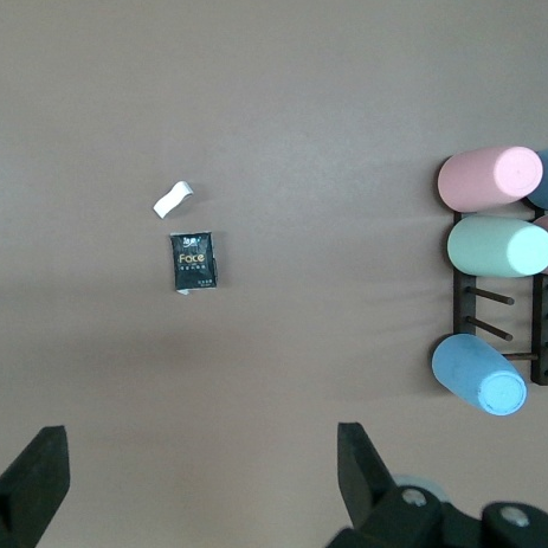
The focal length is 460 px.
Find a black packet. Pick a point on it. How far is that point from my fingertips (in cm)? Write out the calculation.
Where the fingertips would meet: pixel (203, 432), depth ≈ 16.4 cm
Black packet: pixel (192, 255), depth ≈ 58.8 cm
Forward = object depth − fingertip depth = 58.8 − 16.4 = 42.4 cm
Right of the fingertips ≈ -4.2 cm
Down from the fingertips ≈ -7.4 cm
Total distance = √(forward² + right² + down²) = √(42.4² + (-4.2)² + (-7.4)²) = 43.2 cm
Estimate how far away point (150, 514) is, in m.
0.65
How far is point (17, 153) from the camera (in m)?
0.60
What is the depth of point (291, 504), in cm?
64.7
